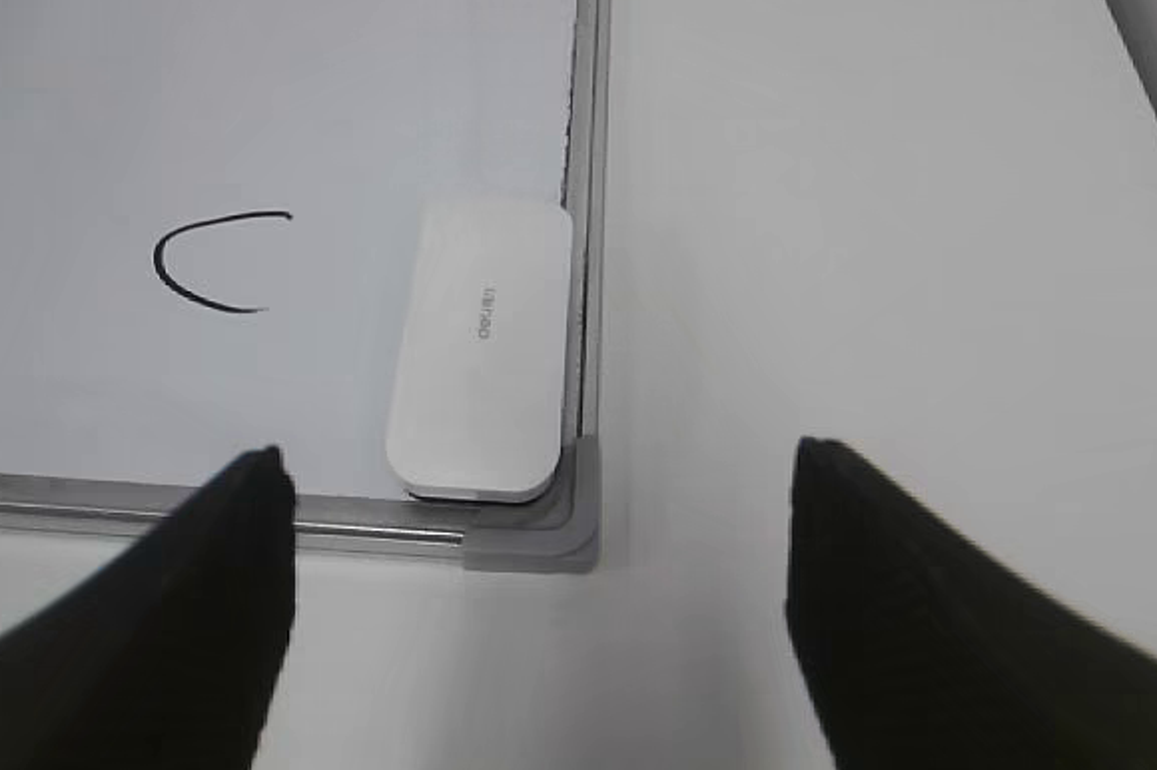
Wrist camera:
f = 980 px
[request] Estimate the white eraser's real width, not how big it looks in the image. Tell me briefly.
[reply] Something like 2.4 inches.
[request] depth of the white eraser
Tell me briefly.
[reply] Depth: 13.9 inches.
